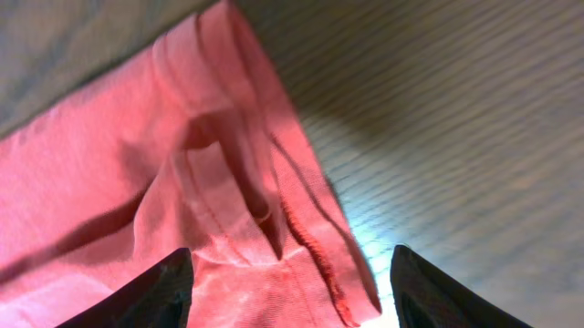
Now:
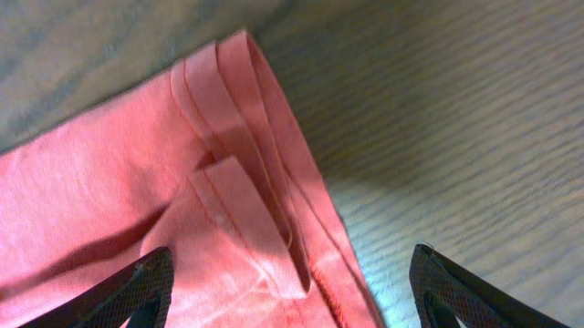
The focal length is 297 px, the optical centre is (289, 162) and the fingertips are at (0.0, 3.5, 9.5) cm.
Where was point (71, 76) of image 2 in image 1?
[59, 36]
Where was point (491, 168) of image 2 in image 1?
[496, 106]
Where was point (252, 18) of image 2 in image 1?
out of view
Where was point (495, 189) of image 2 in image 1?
[500, 128]
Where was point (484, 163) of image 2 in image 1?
[488, 101]
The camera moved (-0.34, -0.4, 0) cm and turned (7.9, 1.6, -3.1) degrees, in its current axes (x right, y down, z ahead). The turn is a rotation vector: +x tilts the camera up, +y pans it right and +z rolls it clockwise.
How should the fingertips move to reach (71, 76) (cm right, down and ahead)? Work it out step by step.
Same point in image 1: (59, 36)
Lens distortion: small
With the camera's turn undone = (59, 36) rotated by (-7.9, -1.6, 3.1) degrees = (63, 68)
Disparity in x = 63 − 71 = -8 px, too small to triangulate
Estimated depth ≈ 13.1 cm
Right of the camera = (x − centre x) × depth / focal length = (71 − 289) × 13.1 / 297 = -9.6 cm
Down from the camera = (y − centre y) × depth / focal length = (76 − 162) × 13.1 / 297 = -3.8 cm
Offset = (right, down, depth) − fingertips = (-9.6, -3.8, 13.1) − (0.0, 3.5, 9.5) = (-9.6, -7.3, 3.6) cm
Would closing now pinch that exact spot? no
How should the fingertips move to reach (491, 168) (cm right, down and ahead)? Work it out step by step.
Same point in image 1: (496, 106)
Lens distortion: small
With the camera's turn undone = (496, 106) rotated by (-7.9, -1.6, 3.1) degrees = (483, 159)
Disparity in y = 159 − 168 = -9 px, too small to triangulate
Estimated depth ≈ 12.3 cm
Right of the camera = (x − centre x) × depth / focal length = (491 − 289) × 12.3 / 297 = 8.4 cm
Down from the camera = (y − centre y) × depth / focal length = (168 − 162) × 12.3 / 297 = 0.2 cm
Offset = (right, down, depth) − fingertips = (8.4, 0.2, 12.3) − (0.0, 3.5, 9.5) = (8.4, -3.3, 2.8) cm
Would closing now pinch that exact spot? no
